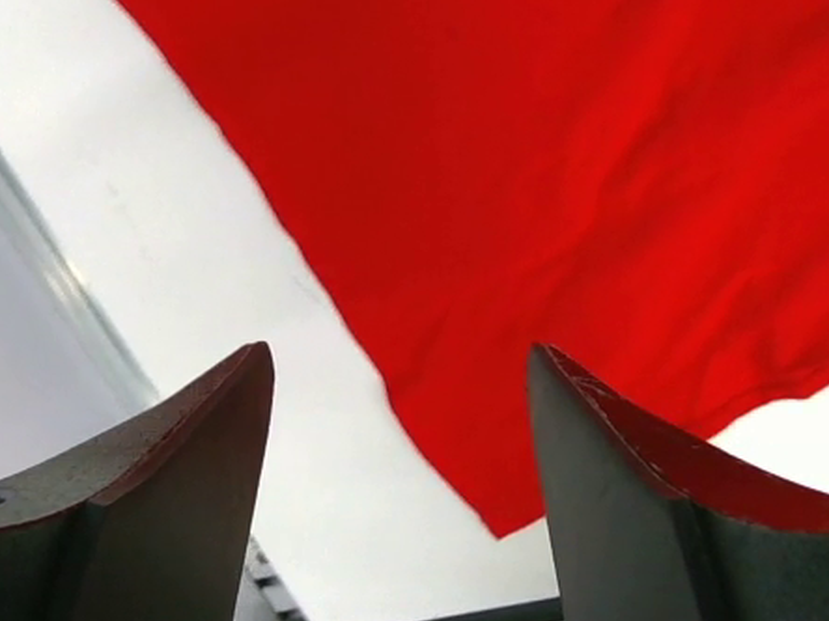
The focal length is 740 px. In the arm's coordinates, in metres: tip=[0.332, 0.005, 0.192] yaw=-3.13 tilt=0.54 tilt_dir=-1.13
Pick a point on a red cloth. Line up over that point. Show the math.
Red cloth: pixel (626, 92)
Spot straight below the gripper: (503, 154)
Offset right in the picture ≈ 0.047 m
Offset up in the picture ≈ 0.027 m
Picture right, in the arm's axes = (cos(yaw), sin(yaw)) = (cos(-3.13), sin(-3.13)) = (-1.000, -0.012)
Picture up, in the arm's axes = (-sin(yaw), cos(yaw)) = (0.012, -1.000)
Move = offset right * picture right + offset up * picture up = 0.047 * (-1.000, -0.012) + 0.027 * (0.012, -1.000) = (-0.047, -0.028) m
Target = tip + move = (0.332, 0.005) + (-0.047, -0.028) = (0.285, -0.023) m
Length of the move = sqrt((-0.047)^2 + (-0.028)^2) = 0.055 m
Lined up before the move (within 0.02 m)? 0.055 >= 0.02, so no
